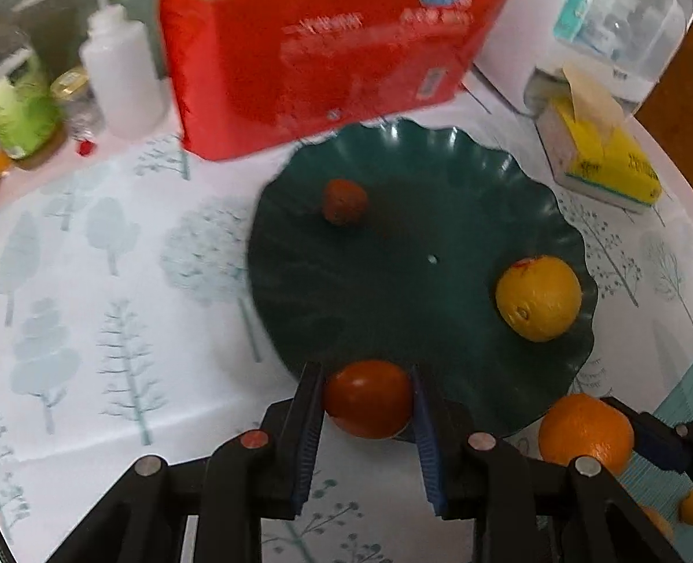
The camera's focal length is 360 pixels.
The distance between the lens and the spot at pixel (555, 458) is 0.113 m.
Looking through the camera, the orange tangerine at (586, 433) is about 0.107 m away.
In this image, the depth of the small brown-red fruit at (343, 202) is roughly 0.221 m.
Along the camera's viewing axis, the dark green scalloped plate at (393, 251) is 0.232 m out.
Looking through the camera, the yellow tissue box at (604, 152) is about 0.255 m away.
As for the red tomato at (369, 398) and the spot at pixel (158, 108), the farther away is the spot at pixel (158, 108).
